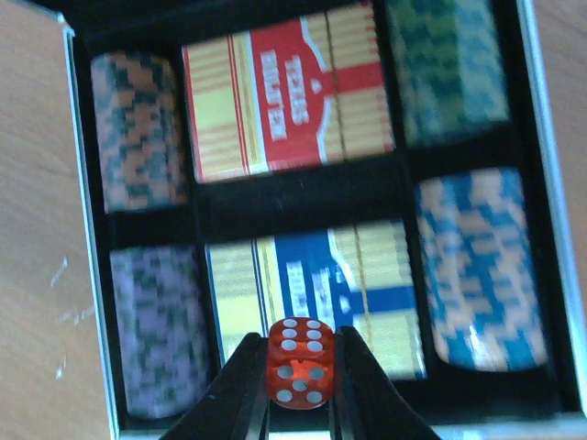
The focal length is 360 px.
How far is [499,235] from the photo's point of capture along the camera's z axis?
128mm

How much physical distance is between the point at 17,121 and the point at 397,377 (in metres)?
0.259

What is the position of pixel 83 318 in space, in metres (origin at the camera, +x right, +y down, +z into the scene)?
(-0.124, 0.058, 0.210)

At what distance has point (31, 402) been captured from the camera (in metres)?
0.216

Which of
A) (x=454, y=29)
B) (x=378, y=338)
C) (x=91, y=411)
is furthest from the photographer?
(x=91, y=411)

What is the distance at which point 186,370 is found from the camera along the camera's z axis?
0.520ft

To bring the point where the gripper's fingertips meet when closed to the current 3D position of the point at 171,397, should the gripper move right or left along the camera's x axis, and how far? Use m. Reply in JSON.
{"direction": "left", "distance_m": 0.054}

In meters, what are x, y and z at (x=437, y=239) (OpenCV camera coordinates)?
(0.056, 0.008, 0.139)

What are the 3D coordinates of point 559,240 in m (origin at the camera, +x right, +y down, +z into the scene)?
(0.102, 0.008, 0.136)

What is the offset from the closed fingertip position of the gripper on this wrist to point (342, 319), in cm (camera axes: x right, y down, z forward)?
(2.0, 0.9, 6.0)

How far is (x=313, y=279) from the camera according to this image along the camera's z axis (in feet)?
0.520

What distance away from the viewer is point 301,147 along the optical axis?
160 millimetres

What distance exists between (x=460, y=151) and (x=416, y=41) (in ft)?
0.160

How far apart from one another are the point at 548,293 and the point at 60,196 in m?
0.255

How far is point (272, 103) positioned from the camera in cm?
16.2

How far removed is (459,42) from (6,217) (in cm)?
26.4

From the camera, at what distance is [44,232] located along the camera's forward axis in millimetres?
216

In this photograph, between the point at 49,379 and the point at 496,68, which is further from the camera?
the point at 49,379

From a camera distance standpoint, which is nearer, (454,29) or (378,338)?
(454,29)

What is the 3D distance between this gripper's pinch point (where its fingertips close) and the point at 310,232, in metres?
0.072

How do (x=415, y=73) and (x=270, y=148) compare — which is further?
(x=270, y=148)

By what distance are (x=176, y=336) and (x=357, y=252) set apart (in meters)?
0.087

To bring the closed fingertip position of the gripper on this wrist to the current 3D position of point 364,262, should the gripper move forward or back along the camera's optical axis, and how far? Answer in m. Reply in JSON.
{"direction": "forward", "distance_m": 0.060}

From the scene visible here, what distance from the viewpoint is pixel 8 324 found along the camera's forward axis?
220 mm

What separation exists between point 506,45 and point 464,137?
0.039 meters

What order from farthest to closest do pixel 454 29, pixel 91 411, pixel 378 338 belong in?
pixel 91 411 > pixel 378 338 > pixel 454 29

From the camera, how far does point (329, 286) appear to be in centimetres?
15.7
